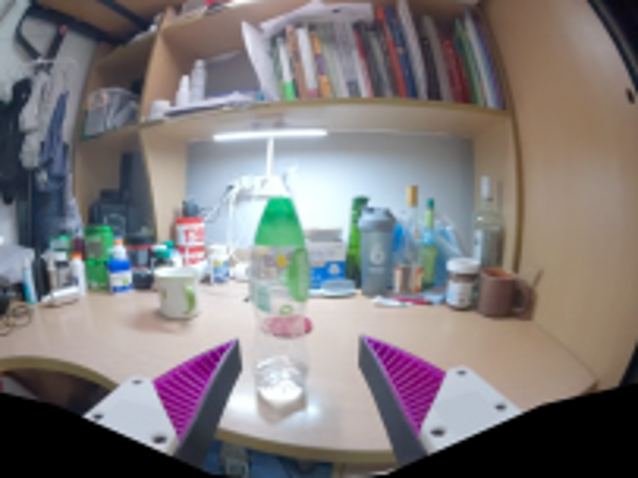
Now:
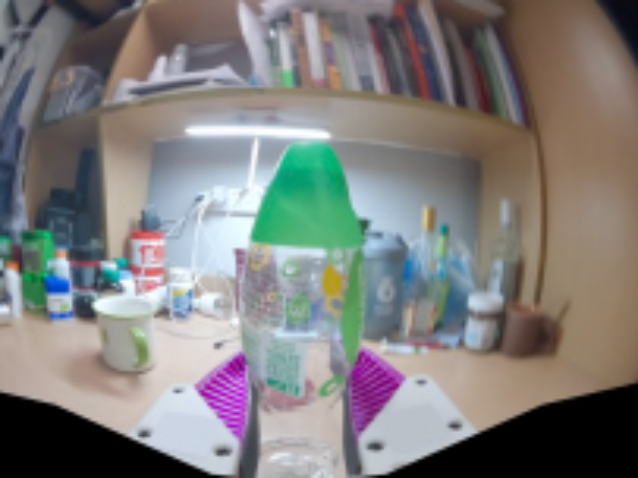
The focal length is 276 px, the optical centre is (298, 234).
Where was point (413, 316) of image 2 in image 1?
[402, 276]
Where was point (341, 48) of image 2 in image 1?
[330, 58]
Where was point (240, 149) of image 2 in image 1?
[258, 146]
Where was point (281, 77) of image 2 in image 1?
[283, 89]
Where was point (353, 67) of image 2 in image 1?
[341, 74]
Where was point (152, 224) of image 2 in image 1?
[193, 211]
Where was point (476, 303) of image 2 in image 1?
[454, 267]
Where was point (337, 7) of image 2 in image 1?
[325, 19]
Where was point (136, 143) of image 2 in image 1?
[173, 146]
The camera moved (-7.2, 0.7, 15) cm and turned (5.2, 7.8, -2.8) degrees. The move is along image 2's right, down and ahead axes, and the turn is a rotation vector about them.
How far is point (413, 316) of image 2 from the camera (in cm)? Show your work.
Match in image 1: (402, 276)
Lens distortion: too large to triangulate
Depth by eye ≈ 49.0 cm
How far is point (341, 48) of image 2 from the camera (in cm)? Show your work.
Match in image 1: (330, 58)
Lens distortion: too large to triangulate
Depth by eye ≈ 47.3 cm
